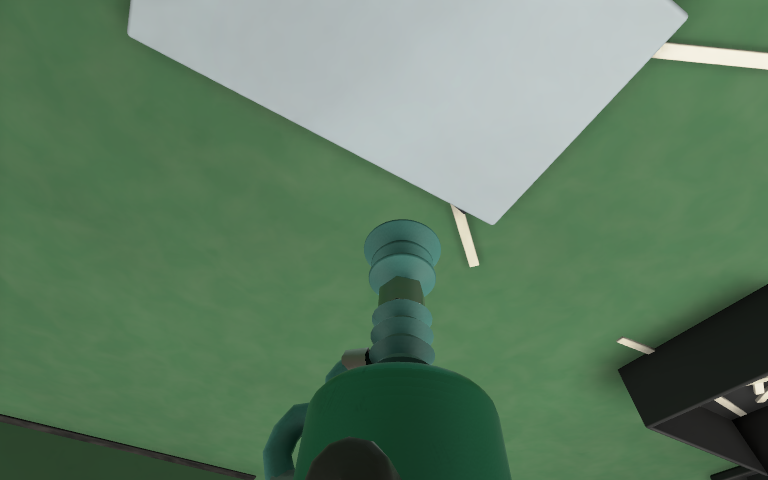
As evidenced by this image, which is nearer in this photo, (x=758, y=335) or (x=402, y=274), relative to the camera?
(x=402, y=274)

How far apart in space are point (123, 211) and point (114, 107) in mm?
126

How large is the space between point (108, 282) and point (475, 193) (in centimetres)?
48.3

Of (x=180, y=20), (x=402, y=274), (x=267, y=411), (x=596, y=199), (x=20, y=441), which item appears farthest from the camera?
(x=20, y=441)

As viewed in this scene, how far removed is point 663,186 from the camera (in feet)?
1.275

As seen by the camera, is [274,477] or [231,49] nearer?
[274,477]

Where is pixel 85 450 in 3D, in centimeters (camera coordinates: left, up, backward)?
(84.4, -59.5, -108.7)

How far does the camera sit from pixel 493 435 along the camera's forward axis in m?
0.067

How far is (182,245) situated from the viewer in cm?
46.2

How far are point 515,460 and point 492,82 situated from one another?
78.9cm

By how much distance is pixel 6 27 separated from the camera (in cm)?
31.9

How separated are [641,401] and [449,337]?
27.9 centimetres

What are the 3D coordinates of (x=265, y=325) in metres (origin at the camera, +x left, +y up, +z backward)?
(0.170, -0.123, -0.552)

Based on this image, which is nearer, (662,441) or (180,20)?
(180,20)

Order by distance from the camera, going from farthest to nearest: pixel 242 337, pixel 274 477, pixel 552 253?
pixel 242 337 → pixel 552 253 → pixel 274 477

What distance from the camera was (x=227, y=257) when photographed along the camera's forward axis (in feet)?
1.548

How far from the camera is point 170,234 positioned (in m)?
0.452

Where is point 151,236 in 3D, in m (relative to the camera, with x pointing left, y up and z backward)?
(0.275, 0.004, -0.455)

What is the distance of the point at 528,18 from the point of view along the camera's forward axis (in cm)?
27.9

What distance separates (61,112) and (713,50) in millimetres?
570

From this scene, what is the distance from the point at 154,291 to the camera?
0.516 meters

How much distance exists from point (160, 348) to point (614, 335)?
26.51 inches

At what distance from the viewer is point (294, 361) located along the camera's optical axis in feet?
1.988
